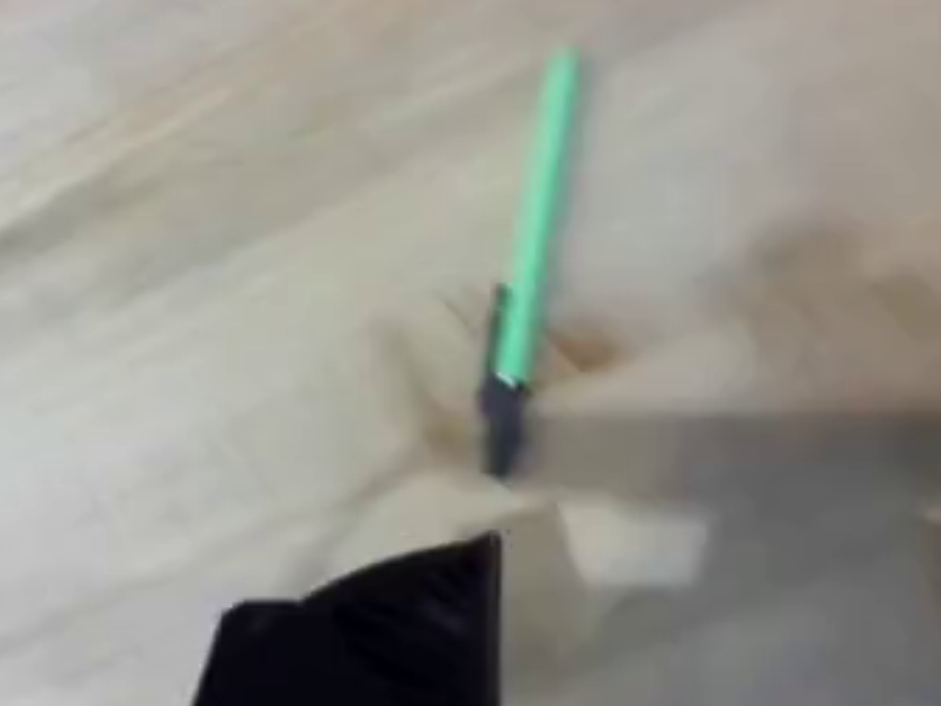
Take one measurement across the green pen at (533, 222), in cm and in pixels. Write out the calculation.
Actual size ≈ 14.5 cm
Endpoints: (494, 474), (561, 48)
Size in pixels = √((561 - 494)² + (474 - 48)²) = 431 px
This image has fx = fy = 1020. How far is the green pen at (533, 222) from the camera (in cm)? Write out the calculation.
Distance = focal length × actual size / size in pixels = 1020 × 14.5 / 431 = 34.3 cm
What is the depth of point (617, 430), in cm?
34.2
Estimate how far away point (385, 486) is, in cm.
35.1
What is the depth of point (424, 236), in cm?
35.3
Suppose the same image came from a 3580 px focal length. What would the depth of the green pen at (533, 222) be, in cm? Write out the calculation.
Distance = focal length × actual size / size in pixels = 3580 × 14.5 / 431 = 120.4 cm
